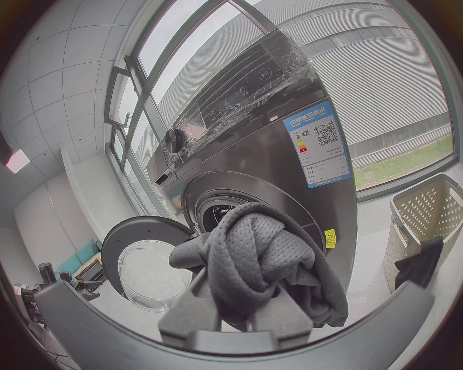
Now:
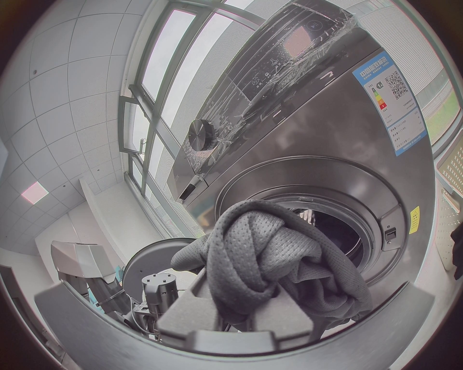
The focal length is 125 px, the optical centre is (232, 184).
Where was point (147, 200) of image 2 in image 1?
[126, 174]
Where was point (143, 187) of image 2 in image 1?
[123, 161]
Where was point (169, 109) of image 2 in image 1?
[159, 88]
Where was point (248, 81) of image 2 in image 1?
[208, 112]
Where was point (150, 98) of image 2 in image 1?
[143, 73]
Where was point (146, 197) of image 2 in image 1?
[125, 172]
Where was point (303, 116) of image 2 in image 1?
[239, 147]
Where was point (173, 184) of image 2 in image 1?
[151, 169]
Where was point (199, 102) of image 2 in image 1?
[190, 88]
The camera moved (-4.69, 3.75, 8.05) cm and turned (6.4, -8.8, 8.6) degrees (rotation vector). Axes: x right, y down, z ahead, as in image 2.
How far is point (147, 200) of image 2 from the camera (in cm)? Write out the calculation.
Match in image 1: (126, 174)
Lens distortion: too large to triangulate
Depth by eye ≈ 326.4 cm
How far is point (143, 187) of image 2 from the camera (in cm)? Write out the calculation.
Match in image 1: (123, 161)
Lens distortion: too large to triangulate
Depth by eye ≈ 295.3 cm
